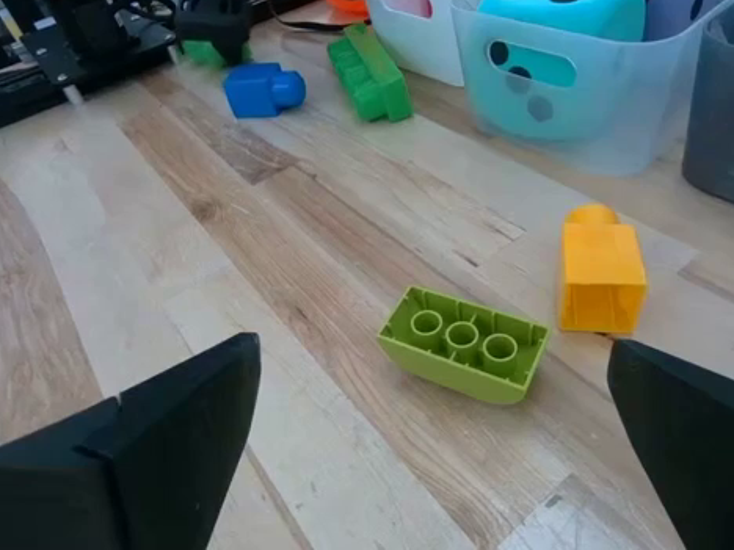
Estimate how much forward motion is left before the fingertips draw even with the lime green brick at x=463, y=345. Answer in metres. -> Roughly 0.084 metres.
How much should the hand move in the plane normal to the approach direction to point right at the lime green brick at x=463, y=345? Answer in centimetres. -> Right by 1.8 centimetres; down by 4.3 centimetres.
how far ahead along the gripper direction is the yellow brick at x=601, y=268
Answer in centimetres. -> Roughly 10.1 centimetres.
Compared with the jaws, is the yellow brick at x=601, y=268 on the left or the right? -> Right.
